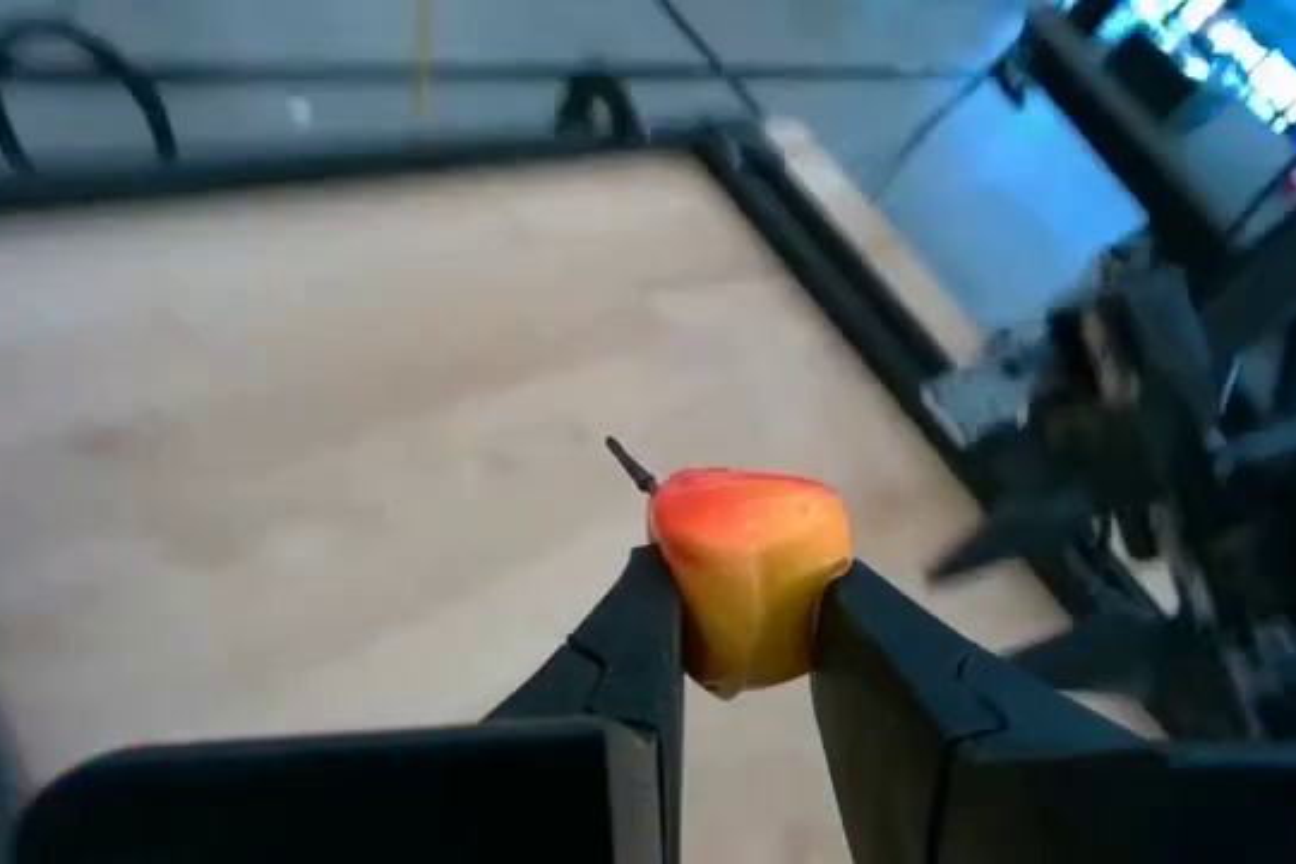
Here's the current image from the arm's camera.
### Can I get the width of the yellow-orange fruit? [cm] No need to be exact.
2 cm

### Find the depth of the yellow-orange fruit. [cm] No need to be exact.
9 cm

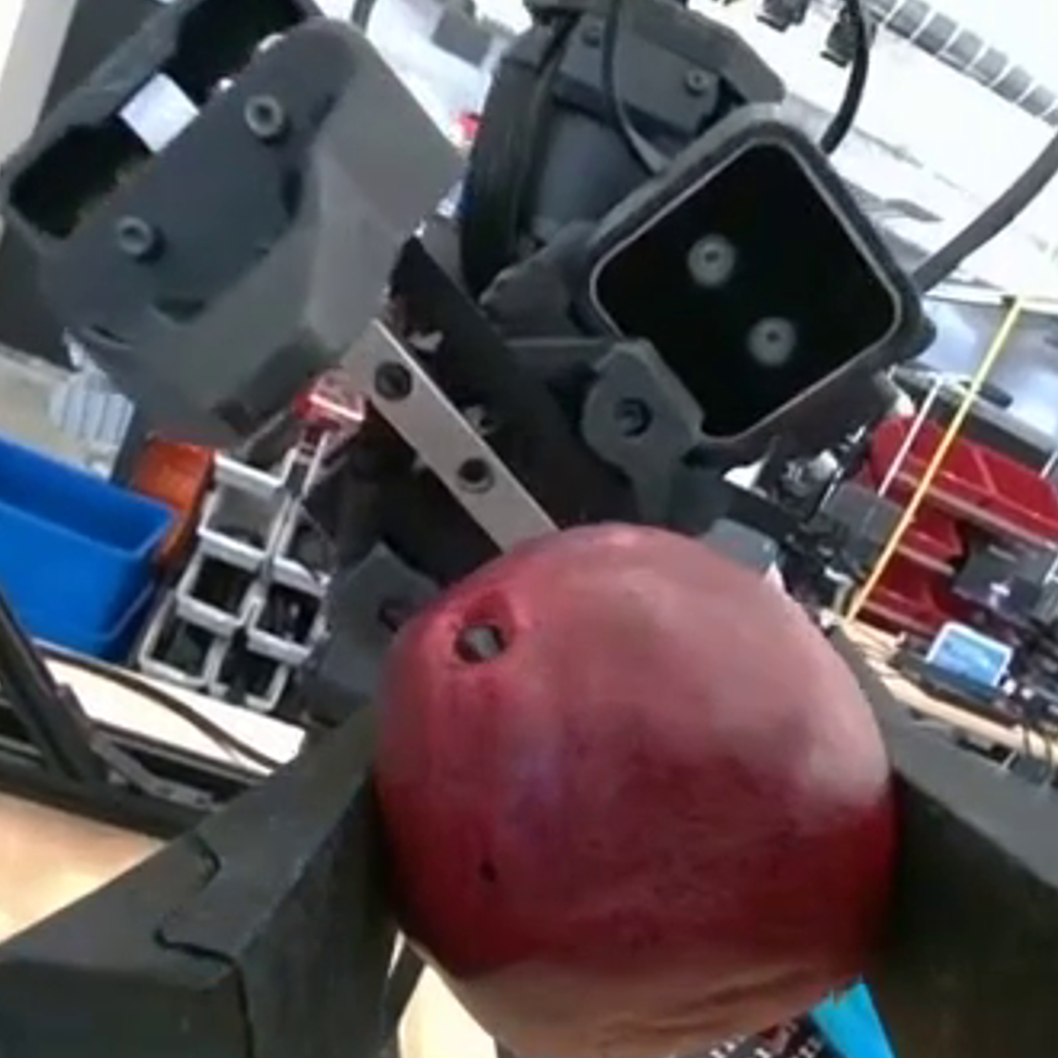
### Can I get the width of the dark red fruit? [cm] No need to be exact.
4 cm

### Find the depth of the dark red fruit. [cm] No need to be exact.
8 cm

